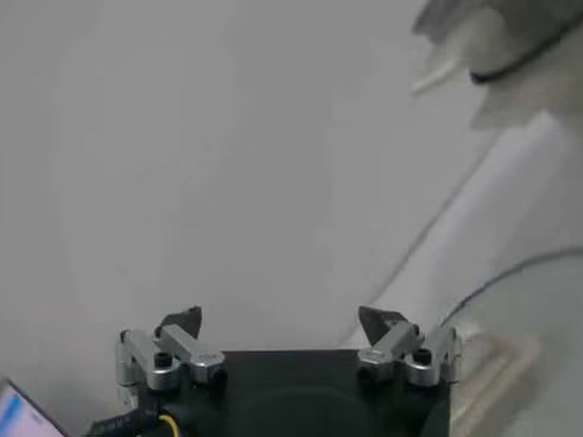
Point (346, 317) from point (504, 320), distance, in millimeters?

329 mm

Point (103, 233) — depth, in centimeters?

66.0 cm

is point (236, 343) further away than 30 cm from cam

yes

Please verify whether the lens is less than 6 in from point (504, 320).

no

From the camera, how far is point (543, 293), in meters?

0.349 m

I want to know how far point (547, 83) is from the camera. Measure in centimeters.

26.6 cm

